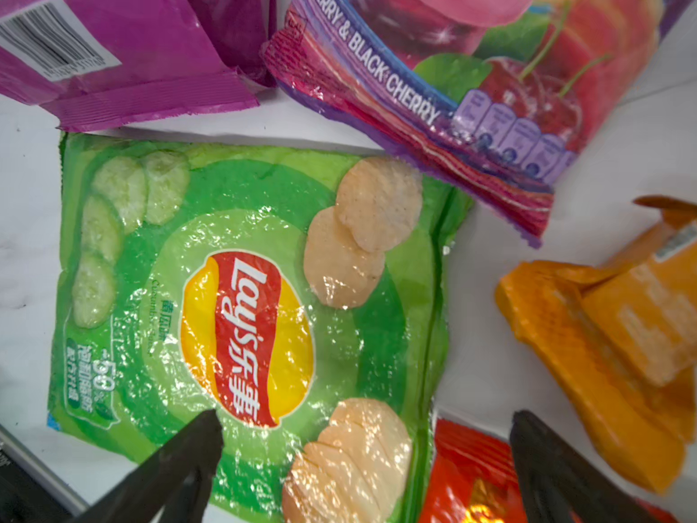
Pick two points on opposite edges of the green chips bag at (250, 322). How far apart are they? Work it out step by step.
True span: about 17.3 cm
Edge pixels: (231, 511), (268, 147)
Apparent span = sqrt((268 - 231)^2 + (511 - 147)^2) = 366 px
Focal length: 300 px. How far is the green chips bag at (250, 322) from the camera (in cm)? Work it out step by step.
Distance = focal length * true span / apparent span = 300 * 17.3 / 366 = 14.2 cm
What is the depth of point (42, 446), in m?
0.217
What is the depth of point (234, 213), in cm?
13.8
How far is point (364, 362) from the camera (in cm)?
12.5
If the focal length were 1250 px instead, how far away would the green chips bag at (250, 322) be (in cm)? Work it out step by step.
Distance = focal length * true span / apparent span = 1250 * 17.3 / 366 = 59.1 cm
